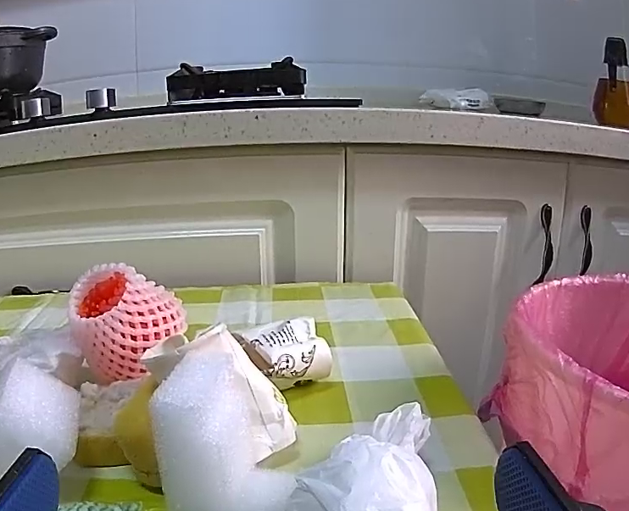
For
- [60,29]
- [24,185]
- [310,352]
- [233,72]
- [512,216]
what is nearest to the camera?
[310,352]

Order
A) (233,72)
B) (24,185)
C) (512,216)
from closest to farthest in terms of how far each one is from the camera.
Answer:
(24,185) < (512,216) < (233,72)

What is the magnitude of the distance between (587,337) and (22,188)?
643 mm

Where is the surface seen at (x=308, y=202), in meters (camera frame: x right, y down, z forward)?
(-0.006, -0.063, 0.611)

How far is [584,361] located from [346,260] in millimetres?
308

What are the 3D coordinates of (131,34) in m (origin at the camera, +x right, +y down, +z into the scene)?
(-0.398, -0.506, 1.051)

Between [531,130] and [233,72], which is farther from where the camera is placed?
[233,72]

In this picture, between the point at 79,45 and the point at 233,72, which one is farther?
the point at 79,45

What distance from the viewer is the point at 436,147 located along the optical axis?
59.8cm

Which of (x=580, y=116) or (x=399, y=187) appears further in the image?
(x=580, y=116)

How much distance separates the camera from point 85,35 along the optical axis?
1040 millimetres

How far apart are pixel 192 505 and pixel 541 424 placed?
21.5cm

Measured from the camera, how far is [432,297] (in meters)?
0.66

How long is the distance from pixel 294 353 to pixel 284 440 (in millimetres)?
78

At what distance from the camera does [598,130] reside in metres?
0.58

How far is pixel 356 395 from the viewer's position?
0.38 meters

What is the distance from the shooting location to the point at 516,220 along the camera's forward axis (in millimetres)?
640

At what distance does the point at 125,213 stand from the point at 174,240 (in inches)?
2.70

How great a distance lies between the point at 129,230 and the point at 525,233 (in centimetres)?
50.0

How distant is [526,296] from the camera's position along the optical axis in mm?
381

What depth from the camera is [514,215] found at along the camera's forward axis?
2.098 ft

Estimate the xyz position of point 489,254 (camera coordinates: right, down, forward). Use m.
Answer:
(0.226, -0.004, 0.650)

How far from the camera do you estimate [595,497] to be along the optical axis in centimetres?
25.4
